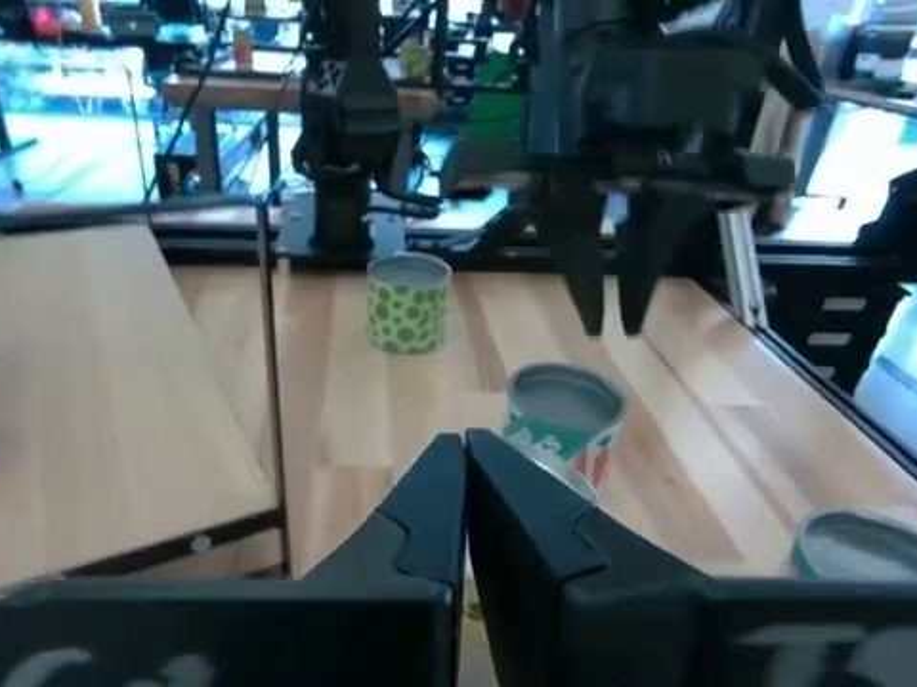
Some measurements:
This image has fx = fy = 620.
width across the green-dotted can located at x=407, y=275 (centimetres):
6
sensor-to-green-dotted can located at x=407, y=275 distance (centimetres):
47
